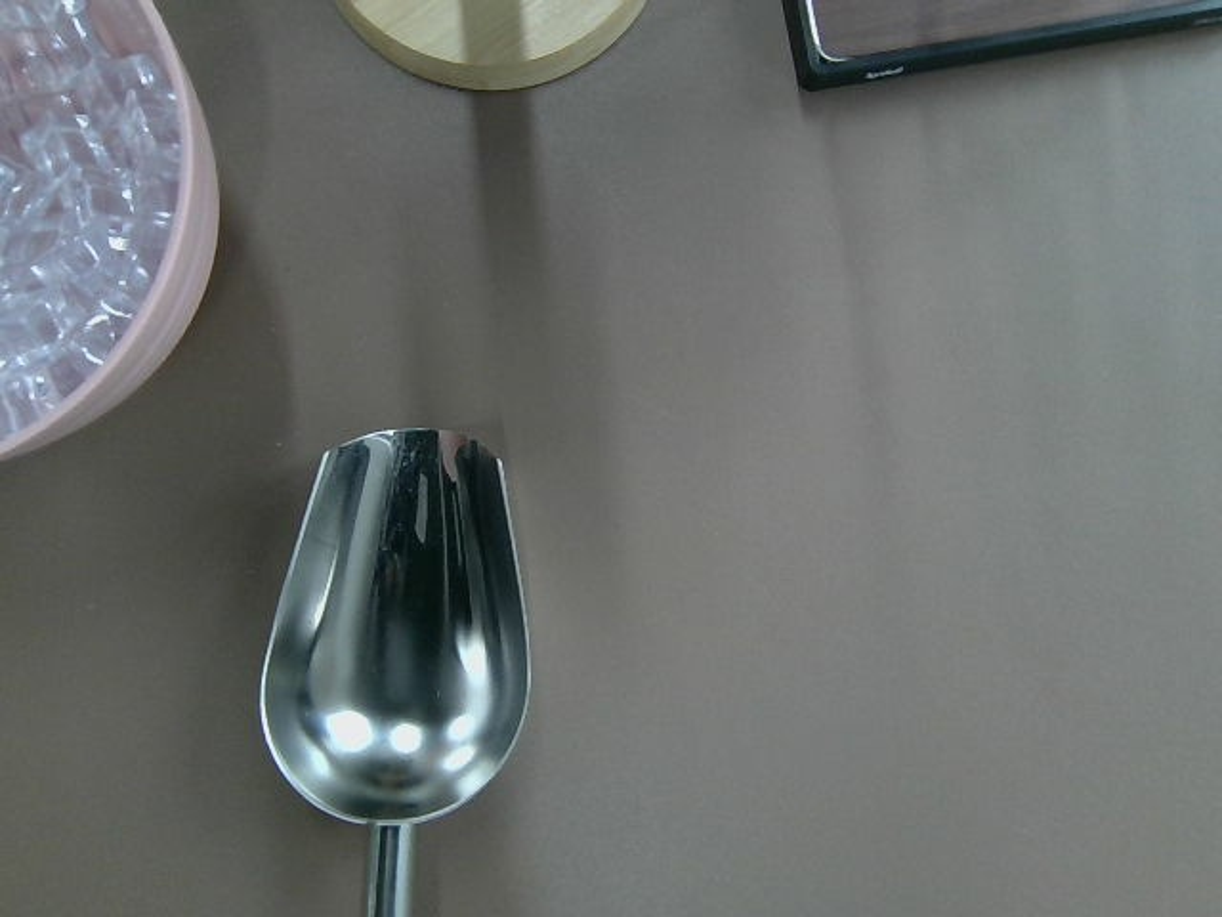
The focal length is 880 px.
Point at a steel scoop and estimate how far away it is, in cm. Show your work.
Location: (392, 633)
Opposite edges: (361, 823), (457, 436)
Apparent size = sqrt((457 - 361)^2 + (823 - 436)^2) = 399 px
Real size ≈ 14.6 cm
Distance from the camera = focal length * real size / apparent size = 880 * 14.6 / 399 = 32.2 cm
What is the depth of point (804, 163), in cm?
37.3
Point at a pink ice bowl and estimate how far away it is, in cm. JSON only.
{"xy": [77, 230], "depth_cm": 31.3}
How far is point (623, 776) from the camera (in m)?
0.361
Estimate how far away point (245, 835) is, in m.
0.354
